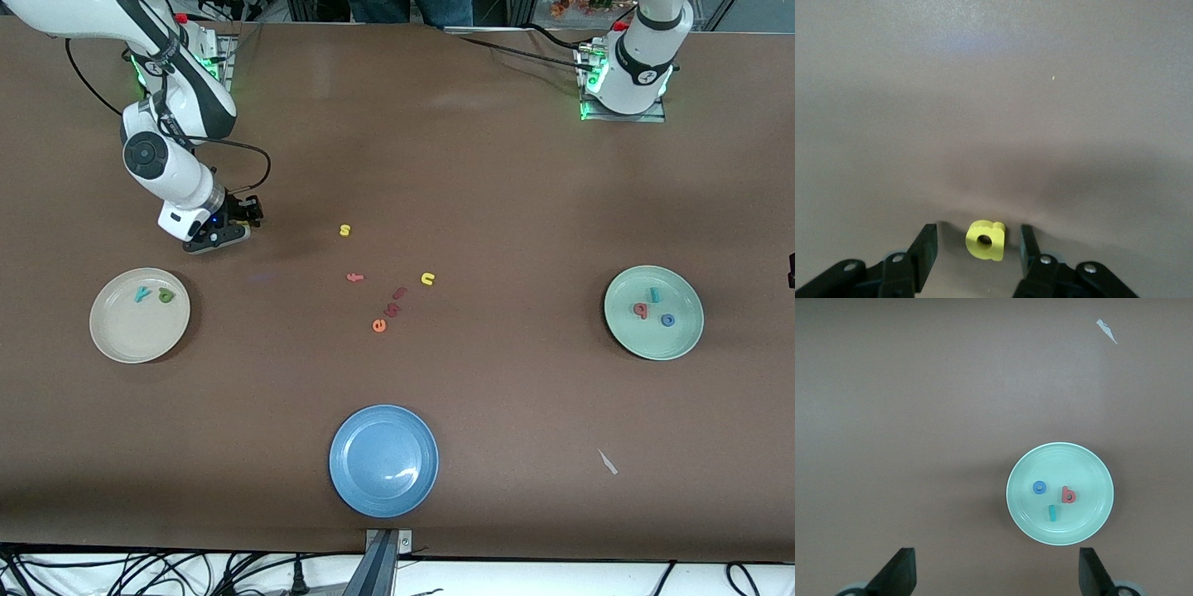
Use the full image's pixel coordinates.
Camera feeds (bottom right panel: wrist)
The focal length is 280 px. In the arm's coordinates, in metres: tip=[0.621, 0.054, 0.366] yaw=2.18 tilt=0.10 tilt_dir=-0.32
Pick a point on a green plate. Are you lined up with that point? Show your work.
Green plate: at (1092, 481)
Going straight down, the gripper lands at: (1024, 455)
Error right in the picture ≈ 0.125 m
Error up in the picture ≈ -0.055 m
Picture right, in the arm's axes = (cos(yaw), sin(yaw)) = (cos(2.18), sin(2.18)) = (-0.572, 0.820)
Picture up, in the arm's axes = (-sin(yaw), cos(yaw)) = (-0.820, -0.572)
Move = error right · picture right + error up · picture up = 0.125 · (-0.572, 0.820) + (-0.055) · (-0.820, -0.572) = (-0.026, 0.134) m
Goal = tip + move = (0.621, 0.054) + (-0.026, 0.134) = (0.595, 0.188) m
Length of the move = √((-0.026)² + 0.134²) = 0.136 m
Lined up (within 0.02 m)? 0.136 ≥ 0.02, so no
